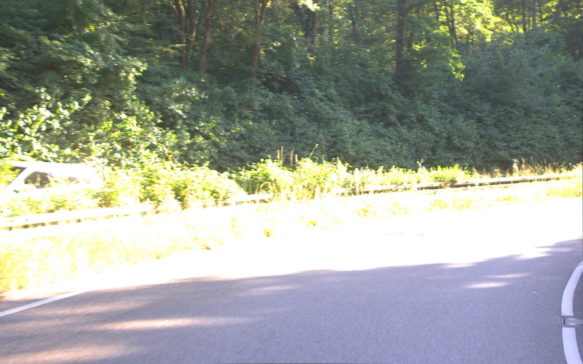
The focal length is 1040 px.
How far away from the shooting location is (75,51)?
1280 inches

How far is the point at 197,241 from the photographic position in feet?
53.0

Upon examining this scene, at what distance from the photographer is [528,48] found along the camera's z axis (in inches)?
2157

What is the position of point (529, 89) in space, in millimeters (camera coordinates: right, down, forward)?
(12060, -4466, 52354)

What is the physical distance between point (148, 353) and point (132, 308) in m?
2.37

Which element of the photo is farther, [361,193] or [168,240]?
[361,193]

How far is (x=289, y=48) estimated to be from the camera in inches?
1780

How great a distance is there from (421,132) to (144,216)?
33.2 m

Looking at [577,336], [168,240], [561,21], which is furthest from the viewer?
[561,21]

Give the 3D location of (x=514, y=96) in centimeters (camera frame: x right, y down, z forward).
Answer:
(1160, -421, 5362)

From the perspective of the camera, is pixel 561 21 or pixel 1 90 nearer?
pixel 1 90

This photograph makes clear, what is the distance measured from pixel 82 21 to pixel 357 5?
31035mm

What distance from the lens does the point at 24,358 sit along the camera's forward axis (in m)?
7.69

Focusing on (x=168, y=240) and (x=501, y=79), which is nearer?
(x=168, y=240)

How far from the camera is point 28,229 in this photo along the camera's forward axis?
1151cm

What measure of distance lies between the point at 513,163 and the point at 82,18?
2597cm

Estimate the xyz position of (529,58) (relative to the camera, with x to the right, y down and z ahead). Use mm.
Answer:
(12067, -5990, 52391)

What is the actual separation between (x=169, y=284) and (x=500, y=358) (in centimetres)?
495

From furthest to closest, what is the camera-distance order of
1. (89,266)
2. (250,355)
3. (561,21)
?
(561,21) → (89,266) → (250,355)

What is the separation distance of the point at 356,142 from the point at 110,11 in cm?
1341

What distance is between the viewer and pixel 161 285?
1213 centimetres

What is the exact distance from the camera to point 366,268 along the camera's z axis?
14.7 metres

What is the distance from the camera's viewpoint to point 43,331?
28.9 ft
